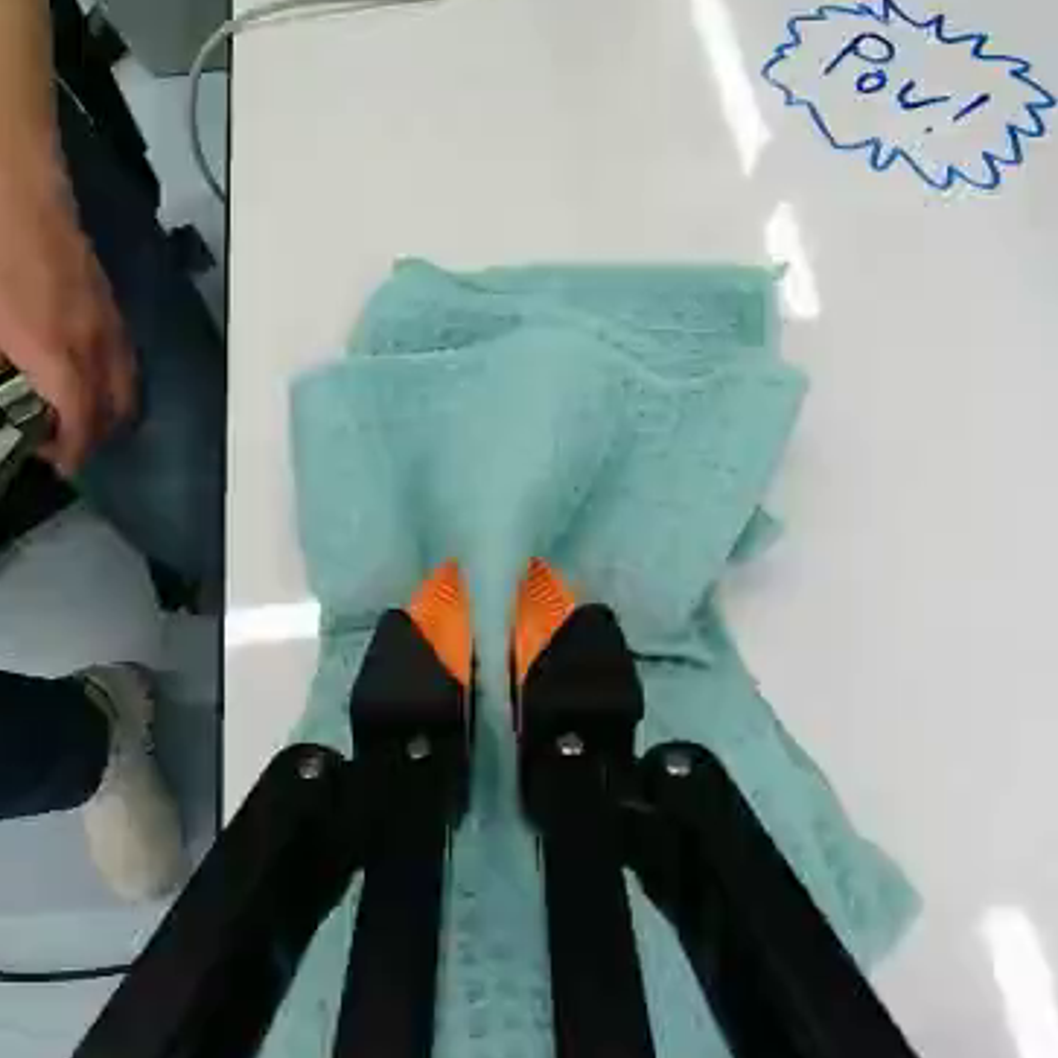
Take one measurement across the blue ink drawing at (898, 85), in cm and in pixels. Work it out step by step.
Physical size ≈ 10.6 cm
Edges: (788, 26), (1025, 153)
Size in pixels = √((1025 - 788)² + (153 - 26)²) = 269 px
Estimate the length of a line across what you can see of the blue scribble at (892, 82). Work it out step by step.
Physical size ≈ 10.6 cm
Edges: (788, 26), (1025, 153)
Size in pixels = √((1025 - 788)² + (153 - 26)²) = 269 px
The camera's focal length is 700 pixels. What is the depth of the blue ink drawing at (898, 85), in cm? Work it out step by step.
Distance = focal length · physical size / size in pixels = 700 · 10.6 / 269 = 27.6 cm
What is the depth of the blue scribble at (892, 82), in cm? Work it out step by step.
Distance = focal length · physical size / size in pixels = 700 · 10.6 / 269 = 27.6 cm
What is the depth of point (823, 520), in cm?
21.6
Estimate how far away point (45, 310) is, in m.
0.339
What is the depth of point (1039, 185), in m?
0.253
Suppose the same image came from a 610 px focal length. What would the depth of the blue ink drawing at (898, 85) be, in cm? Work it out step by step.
Distance = focal length · physical size / size in pixels = 610 · 10.6 / 269 = 24.0 cm
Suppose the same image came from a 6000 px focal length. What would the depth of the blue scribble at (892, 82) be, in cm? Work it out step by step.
Distance = focal length · physical size / size in pixels = 6000 · 10.6 / 269 = 236.4 cm
